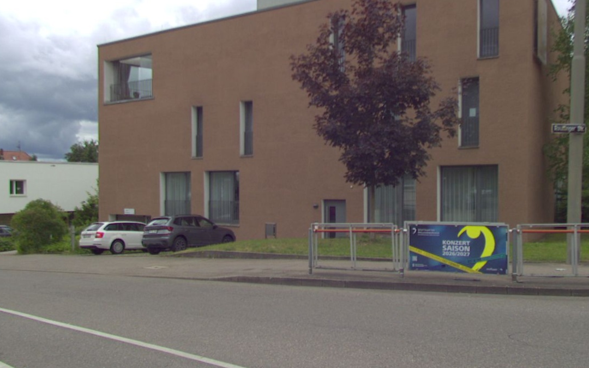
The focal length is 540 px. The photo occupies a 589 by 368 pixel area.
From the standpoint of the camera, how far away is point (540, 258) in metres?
13.1

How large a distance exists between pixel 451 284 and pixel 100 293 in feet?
23.1

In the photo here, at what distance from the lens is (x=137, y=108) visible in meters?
29.8

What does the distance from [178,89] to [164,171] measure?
4228mm

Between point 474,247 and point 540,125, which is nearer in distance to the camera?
point 474,247

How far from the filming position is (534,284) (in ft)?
31.2

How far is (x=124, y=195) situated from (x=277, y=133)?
35.0 feet

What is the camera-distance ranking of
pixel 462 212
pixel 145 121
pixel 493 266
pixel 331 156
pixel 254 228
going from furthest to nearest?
pixel 145 121 → pixel 254 228 → pixel 331 156 → pixel 462 212 → pixel 493 266

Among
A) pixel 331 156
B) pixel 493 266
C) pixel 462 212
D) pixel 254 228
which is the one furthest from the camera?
pixel 254 228

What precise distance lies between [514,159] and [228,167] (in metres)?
13.0

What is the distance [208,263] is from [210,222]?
615cm

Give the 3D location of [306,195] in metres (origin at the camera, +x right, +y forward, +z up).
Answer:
(0.54, 24.06, -0.51)

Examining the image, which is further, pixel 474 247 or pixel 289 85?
pixel 289 85

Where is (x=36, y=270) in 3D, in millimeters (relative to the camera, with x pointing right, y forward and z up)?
(-9078, 19000, -2955)

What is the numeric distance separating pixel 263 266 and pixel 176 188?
15.7 metres

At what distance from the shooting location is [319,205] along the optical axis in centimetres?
2374

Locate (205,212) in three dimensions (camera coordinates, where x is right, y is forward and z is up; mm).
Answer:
(-4476, 27284, -1380)

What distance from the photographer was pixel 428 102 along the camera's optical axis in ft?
55.6

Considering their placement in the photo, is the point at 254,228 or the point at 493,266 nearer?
the point at 493,266

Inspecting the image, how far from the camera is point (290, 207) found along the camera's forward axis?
24.5m

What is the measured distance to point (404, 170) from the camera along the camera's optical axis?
16852 millimetres

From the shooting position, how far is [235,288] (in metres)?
11.5

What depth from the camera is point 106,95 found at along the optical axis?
103 feet
